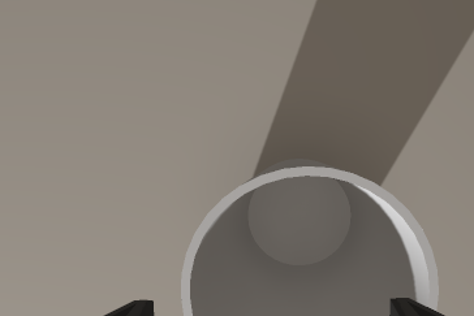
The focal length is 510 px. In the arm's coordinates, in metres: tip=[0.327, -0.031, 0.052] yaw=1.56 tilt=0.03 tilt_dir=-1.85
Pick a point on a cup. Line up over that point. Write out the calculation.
Cup: at (305, 276)
Where the gripper would land: (276, 208)
Error right in the image ~ 0.014 m
Error up in the image ~ -0.032 m
Image right, in the arm's axes = (cos(yaw), sin(yaw)) = (cos(1.56), sin(1.56)) = (0.011, 1.000)
Image up, in the arm's axes = (-sin(yaw), cos(yaw)) = (-1.000, 0.011)
Move = error right * image right + error up * image up = 0.014 * (0.011, 1.000) + (-0.032) * (-1.000, 0.011) = (0.032, 0.014) m
Target = tip + move = (0.327, -0.031) + (0.032, 0.014) = (0.359, -0.017) m
Distance to move = sqrt(0.032**2 + 0.014**2) = 0.035 m
Lined up before moving (within 0.02 m)? 0.035 >= 0.02, so no
